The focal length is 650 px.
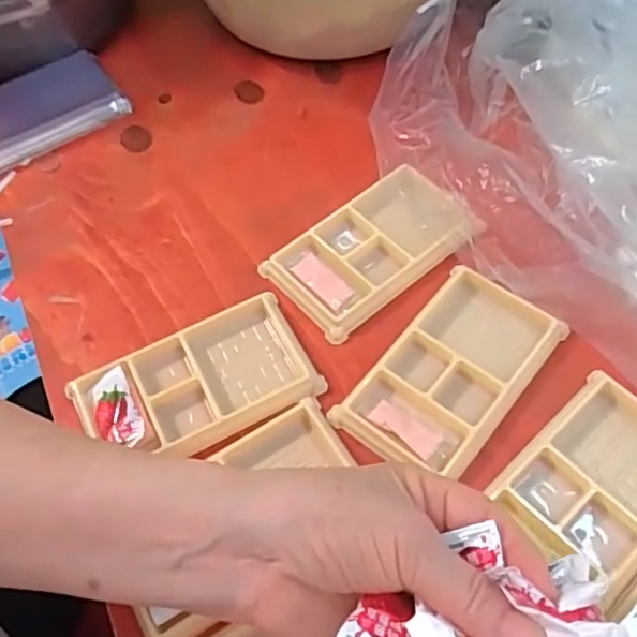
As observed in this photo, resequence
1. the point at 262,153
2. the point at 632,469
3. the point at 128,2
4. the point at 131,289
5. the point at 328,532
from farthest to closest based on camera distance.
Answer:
the point at 128,2
the point at 262,153
the point at 131,289
the point at 632,469
the point at 328,532

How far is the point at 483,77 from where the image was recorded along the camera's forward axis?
0.450 m

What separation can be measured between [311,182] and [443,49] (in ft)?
0.469

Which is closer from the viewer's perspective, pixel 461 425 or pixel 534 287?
pixel 461 425

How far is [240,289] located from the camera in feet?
1.420

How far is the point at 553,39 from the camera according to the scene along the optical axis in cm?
42.2

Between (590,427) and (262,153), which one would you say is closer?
(590,427)

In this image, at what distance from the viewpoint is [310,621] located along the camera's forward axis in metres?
0.254

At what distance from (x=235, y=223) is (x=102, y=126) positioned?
6.17 inches

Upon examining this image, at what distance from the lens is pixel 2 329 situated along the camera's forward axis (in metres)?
0.739

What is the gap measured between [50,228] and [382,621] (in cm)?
36.1

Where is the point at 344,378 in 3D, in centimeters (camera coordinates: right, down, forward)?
(1.6, 3.6, 39.4)

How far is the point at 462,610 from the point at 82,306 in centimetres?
30.7

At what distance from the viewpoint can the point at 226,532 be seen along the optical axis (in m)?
0.253

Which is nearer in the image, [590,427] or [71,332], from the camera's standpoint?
[590,427]

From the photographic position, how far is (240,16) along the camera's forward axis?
19.52 inches

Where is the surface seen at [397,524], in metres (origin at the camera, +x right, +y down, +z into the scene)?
(0.030, 0.079, 0.248)

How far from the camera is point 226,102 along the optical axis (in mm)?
530

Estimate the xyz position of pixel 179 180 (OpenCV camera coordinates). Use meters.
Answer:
(-0.104, -0.103, 0.486)

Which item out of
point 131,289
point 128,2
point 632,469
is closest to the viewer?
point 632,469

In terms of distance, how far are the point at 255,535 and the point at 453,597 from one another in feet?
0.253

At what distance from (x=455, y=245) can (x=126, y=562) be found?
280 millimetres

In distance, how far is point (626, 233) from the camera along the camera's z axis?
1.328ft
